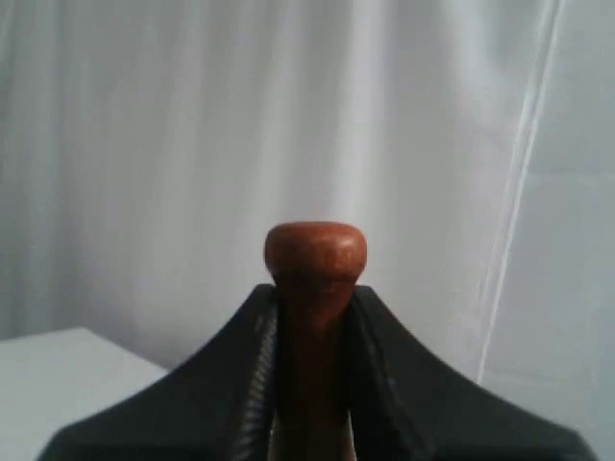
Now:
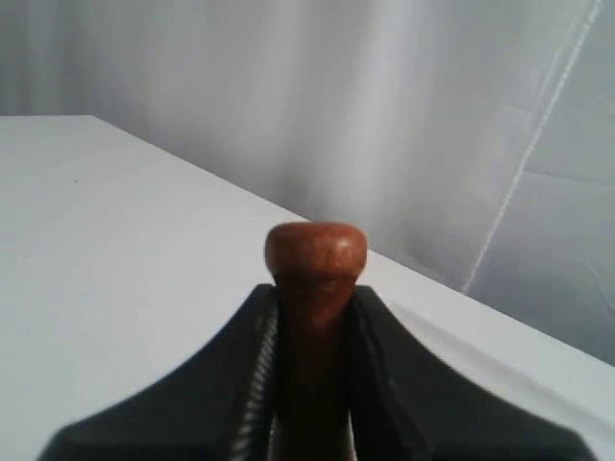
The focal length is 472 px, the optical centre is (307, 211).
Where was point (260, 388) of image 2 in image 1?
on the gripper
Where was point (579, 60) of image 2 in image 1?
[509, 268]
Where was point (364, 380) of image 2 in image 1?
on the gripper
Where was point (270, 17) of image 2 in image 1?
[246, 236]
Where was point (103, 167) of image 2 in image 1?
[92, 391]
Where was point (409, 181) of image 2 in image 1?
hidden
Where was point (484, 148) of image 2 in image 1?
[447, 345]
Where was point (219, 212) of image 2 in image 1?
hidden
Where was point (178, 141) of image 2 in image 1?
[165, 346]
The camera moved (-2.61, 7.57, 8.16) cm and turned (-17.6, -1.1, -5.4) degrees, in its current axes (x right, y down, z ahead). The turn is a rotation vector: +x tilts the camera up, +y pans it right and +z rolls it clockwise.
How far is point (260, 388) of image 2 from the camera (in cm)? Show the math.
Match in image 1: it moves with the camera, so can't triangulate
Estimated depth ≈ 7.0 cm
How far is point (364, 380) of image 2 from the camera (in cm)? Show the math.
Match in image 1: it moves with the camera, so can't triangulate
Estimated depth ≈ 7.3 cm
